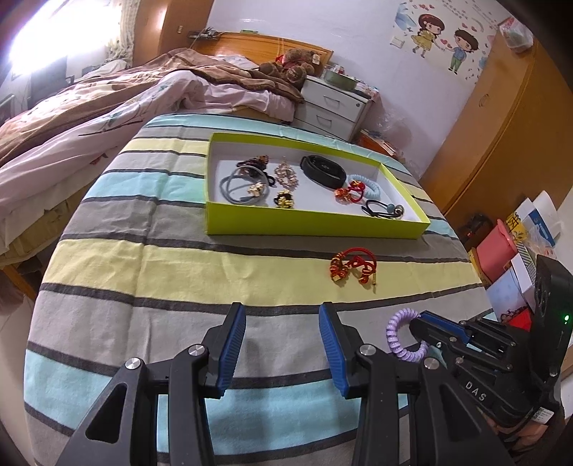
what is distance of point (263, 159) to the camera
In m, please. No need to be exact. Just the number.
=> 0.24
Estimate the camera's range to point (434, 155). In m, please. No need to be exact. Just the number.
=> 1.28
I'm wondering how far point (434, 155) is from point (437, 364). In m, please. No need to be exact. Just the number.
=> 1.82
